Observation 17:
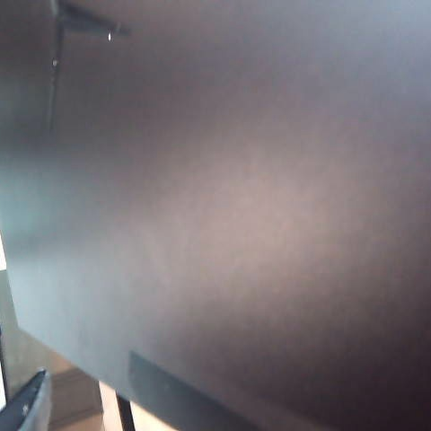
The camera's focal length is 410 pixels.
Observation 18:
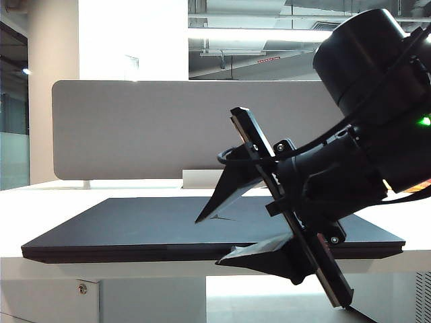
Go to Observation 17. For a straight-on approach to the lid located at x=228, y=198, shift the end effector 1.9 centimeters to the right and 5.3 centimeters up.
